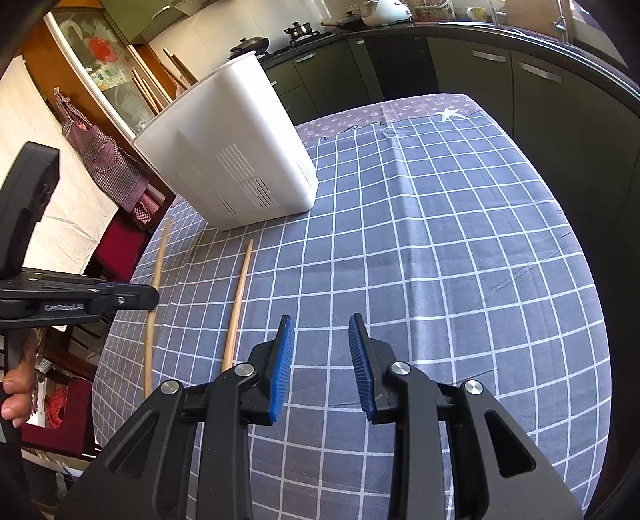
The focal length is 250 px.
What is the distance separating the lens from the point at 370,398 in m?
0.069

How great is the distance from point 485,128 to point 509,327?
0.238m

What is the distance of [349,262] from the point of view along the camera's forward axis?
18.7 centimetres

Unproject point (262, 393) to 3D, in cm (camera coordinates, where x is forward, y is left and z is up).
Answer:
(6.8, 1.7, -4.0)

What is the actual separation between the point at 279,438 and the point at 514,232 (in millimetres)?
220

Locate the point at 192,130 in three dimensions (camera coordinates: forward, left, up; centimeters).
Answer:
(16.2, 10.3, 10.9)

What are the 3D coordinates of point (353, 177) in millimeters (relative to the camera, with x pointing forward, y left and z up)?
(245, -37, 91)

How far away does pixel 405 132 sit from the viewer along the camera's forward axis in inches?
10.14

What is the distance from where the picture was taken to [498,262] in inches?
5.35

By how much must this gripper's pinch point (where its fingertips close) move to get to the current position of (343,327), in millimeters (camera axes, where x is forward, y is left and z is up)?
(31, -16, -5)

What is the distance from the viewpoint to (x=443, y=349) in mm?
125

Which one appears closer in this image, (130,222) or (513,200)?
(513,200)

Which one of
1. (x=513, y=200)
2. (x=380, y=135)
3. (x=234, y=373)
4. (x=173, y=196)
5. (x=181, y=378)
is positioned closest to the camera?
(x=234, y=373)

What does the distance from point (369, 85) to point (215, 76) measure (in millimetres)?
1695

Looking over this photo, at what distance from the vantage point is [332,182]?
0.831 ft

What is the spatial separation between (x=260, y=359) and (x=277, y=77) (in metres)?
1.737

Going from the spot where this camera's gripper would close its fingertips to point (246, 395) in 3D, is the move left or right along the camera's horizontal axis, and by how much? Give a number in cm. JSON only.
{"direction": "left", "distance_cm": 2.3}

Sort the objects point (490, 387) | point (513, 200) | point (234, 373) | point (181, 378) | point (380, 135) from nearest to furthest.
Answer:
point (234, 373) < point (490, 387) < point (513, 200) < point (181, 378) < point (380, 135)

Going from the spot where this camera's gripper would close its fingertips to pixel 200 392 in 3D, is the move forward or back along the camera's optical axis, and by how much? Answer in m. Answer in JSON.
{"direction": "back", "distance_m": 0.063}

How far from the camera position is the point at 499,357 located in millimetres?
106

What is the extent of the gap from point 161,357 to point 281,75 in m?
1.691

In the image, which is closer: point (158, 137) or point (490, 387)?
point (490, 387)

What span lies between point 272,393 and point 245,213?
21.4 cm

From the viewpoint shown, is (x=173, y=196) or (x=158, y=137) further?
(x=173, y=196)

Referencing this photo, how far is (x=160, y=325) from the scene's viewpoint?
9.55 inches

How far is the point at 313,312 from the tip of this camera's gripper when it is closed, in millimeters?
46

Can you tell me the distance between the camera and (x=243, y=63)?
0.129 m
